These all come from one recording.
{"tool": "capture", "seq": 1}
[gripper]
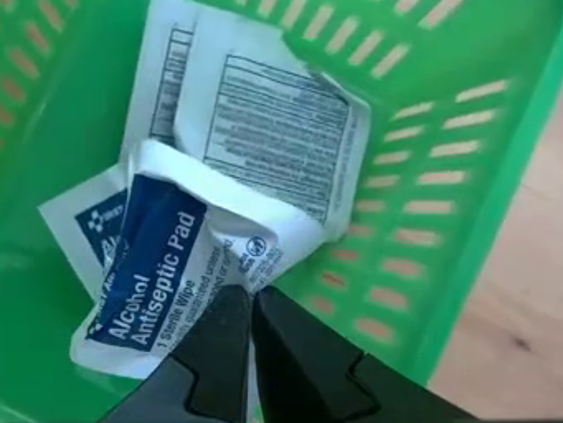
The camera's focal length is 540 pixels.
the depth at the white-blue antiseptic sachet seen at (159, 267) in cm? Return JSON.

{"answer_cm": 11.9}

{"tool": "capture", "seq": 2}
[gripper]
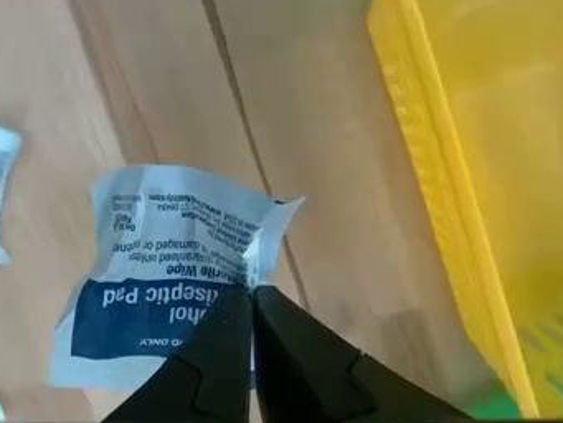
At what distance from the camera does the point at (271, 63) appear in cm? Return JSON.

{"answer_cm": 18.8}

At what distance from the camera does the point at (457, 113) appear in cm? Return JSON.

{"answer_cm": 19.9}

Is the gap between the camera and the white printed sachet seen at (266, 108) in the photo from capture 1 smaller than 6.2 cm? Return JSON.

{"answer": false}

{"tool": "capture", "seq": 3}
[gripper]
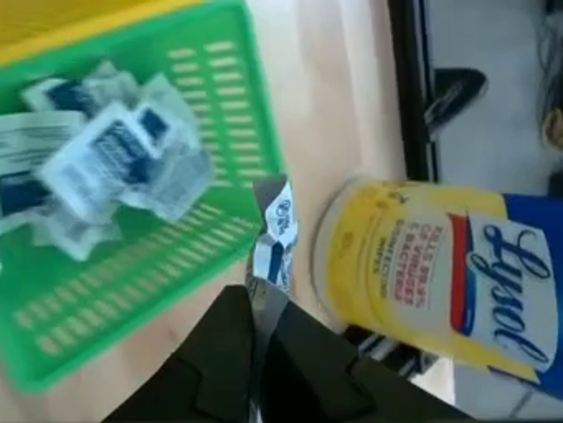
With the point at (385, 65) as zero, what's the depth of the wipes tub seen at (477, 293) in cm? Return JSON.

{"answer_cm": -10.9}

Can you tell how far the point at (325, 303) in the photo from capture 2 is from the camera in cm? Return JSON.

{"answer_cm": 20.3}

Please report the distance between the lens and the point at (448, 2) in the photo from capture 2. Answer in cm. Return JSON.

{"answer_cm": 19.2}

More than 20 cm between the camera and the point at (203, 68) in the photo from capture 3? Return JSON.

{"answer": true}

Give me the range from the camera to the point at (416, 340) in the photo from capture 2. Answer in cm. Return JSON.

{"answer_cm": 21.2}

